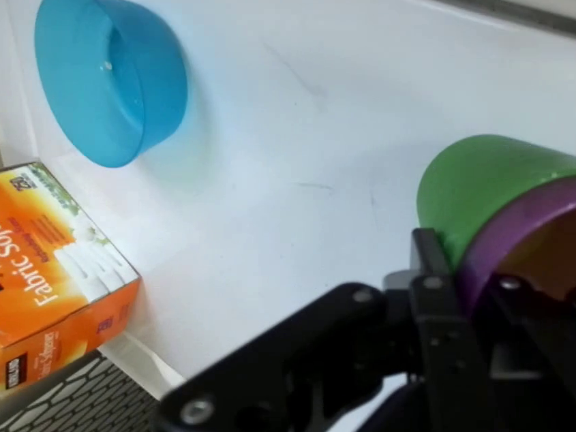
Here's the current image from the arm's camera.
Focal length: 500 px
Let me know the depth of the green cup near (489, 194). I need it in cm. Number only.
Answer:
14.1
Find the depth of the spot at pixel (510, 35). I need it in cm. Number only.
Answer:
20.3
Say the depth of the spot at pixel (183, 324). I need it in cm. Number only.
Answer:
49.2
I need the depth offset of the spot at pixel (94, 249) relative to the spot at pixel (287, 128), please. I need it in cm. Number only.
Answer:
21.4
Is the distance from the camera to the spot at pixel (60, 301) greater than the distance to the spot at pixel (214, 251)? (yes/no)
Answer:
yes
